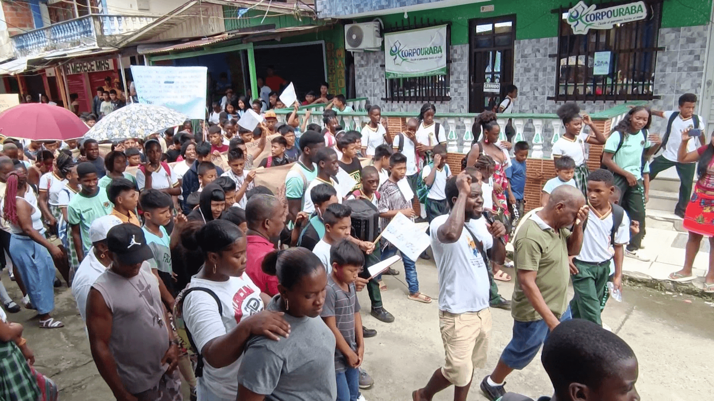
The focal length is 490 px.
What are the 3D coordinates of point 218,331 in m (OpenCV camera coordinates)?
(-0.56, 0.53, 1.97)

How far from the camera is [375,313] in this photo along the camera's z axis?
4781 mm

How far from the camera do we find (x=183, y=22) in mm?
13188

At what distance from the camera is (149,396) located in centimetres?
260

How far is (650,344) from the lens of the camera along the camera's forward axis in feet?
13.5

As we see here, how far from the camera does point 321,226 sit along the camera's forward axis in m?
3.72

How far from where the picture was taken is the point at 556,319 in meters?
2.89

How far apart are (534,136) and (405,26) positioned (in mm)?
5199

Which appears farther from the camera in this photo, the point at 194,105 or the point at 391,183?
the point at 194,105

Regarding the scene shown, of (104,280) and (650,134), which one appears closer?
(104,280)

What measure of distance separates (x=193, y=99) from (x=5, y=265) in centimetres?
320

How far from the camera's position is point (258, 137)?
743 centimetres

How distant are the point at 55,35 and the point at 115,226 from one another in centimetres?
1971

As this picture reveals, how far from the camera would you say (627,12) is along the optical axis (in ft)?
25.4

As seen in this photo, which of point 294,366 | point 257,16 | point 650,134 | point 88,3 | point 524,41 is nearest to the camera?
point 294,366

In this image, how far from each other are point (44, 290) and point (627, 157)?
639cm

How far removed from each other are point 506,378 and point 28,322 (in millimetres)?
4840

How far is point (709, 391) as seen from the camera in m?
3.45

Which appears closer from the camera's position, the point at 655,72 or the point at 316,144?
the point at 316,144

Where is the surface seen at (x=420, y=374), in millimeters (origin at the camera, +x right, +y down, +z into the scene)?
(494, 1367, 3854)

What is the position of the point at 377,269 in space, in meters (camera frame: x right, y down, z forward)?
(0.13, 0.45, 3.20)

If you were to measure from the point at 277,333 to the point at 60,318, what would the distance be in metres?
4.64

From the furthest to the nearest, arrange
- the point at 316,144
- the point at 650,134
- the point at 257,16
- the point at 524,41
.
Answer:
the point at 257,16, the point at 524,41, the point at 650,134, the point at 316,144
